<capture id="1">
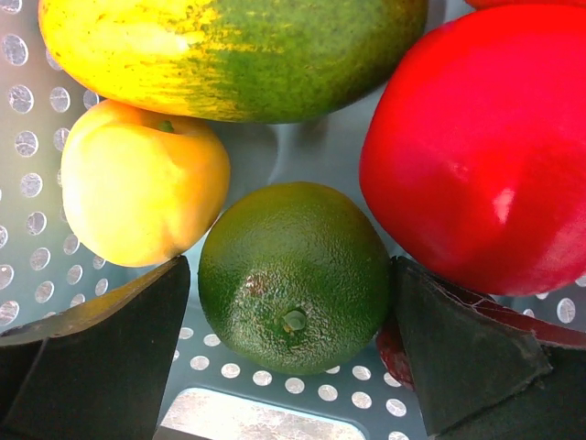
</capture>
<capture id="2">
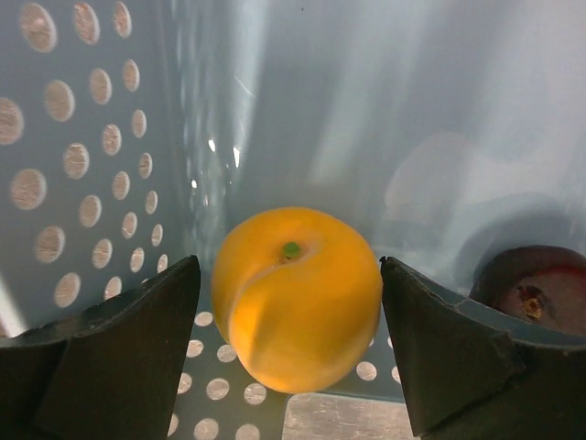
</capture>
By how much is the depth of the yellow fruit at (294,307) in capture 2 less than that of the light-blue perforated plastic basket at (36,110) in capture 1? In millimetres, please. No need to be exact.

22 mm.

